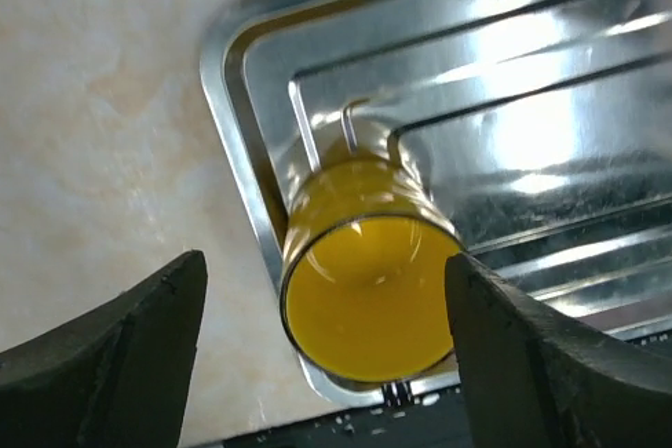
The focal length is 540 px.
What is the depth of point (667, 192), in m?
0.319
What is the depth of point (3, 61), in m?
0.276
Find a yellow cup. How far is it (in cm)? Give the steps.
Location: (368, 243)
Edges: (360, 381), (380, 158)
Span in pixels = √((380 − 360)² + (381 − 158)²) = 224 px
Real span ≈ 11.5 cm
Depth = focal length × real span ÷ span in pixels = 540 × 11.5 ÷ 224 = 27.7 cm
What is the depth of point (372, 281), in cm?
31.1
